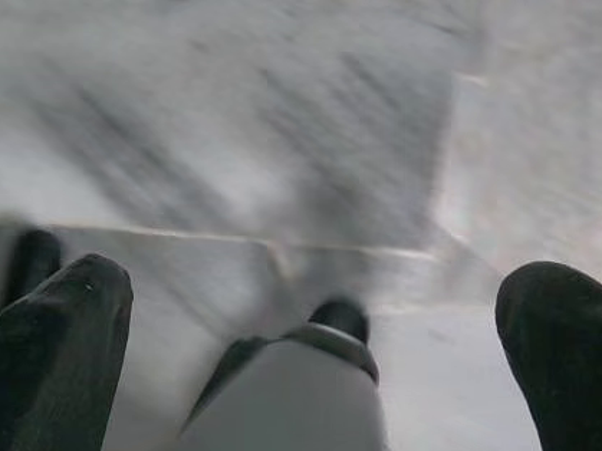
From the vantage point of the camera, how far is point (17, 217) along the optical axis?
0.652m

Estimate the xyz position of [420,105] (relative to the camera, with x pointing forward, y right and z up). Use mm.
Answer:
(655, 129, 130)

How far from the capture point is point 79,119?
0.661 m

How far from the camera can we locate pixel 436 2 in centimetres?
66.6

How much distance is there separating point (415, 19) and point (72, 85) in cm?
39.4

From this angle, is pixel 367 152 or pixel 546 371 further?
pixel 367 152

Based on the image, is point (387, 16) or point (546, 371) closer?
point (546, 371)

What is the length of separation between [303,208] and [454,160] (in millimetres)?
172

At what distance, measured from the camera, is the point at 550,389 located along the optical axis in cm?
8.5

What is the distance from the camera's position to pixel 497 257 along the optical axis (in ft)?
2.097

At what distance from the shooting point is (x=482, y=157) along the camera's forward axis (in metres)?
0.650

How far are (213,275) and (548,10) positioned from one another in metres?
0.466

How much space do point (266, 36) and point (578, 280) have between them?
61.9 cm

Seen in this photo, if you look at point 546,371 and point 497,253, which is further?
point 497,253

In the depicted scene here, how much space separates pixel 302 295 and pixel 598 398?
1.861 feet

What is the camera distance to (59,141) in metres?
0.659

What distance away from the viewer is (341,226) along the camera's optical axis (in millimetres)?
644

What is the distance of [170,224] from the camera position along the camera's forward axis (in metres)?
0.647

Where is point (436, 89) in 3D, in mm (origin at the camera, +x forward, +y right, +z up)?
(656, 146, 148)

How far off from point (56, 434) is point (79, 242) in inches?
24.42

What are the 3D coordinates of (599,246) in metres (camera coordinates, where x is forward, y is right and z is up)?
(0.638, 0.315, -0.023)
